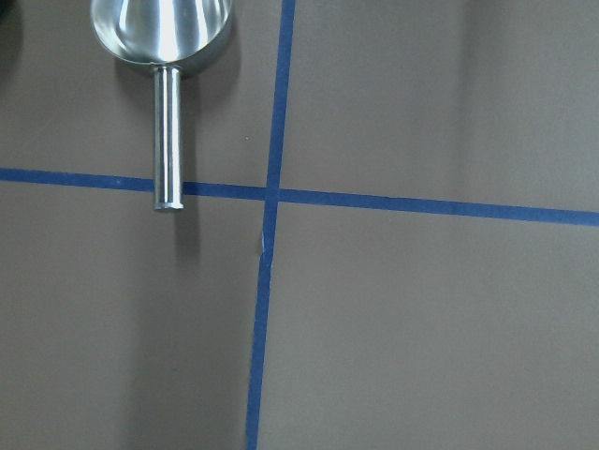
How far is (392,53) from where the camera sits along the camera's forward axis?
32.6 cm

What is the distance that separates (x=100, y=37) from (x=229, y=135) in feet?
0.347

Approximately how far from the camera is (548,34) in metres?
0.323

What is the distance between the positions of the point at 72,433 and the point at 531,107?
0.426 metres

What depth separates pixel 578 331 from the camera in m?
0.321

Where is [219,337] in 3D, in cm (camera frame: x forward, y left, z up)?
(32.8, 6.2, -8.7)

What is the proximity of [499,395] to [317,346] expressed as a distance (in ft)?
0.458

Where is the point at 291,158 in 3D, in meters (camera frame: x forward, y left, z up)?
(0.328, 0.007, 0.049)

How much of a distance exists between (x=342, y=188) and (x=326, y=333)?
0.358 ft

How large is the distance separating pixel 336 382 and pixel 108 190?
226 millimetres

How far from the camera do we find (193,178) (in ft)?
1.081

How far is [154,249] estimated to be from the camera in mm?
330

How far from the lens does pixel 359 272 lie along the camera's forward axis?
0.325 meters

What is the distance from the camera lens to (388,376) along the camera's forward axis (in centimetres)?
32.4

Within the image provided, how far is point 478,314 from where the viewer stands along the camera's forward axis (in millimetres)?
323

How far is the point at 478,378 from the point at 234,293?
193 millimetres

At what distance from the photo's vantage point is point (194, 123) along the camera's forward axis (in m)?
0.330

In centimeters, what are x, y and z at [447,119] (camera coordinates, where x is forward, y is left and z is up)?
(32.5, -11.0, 7.8)
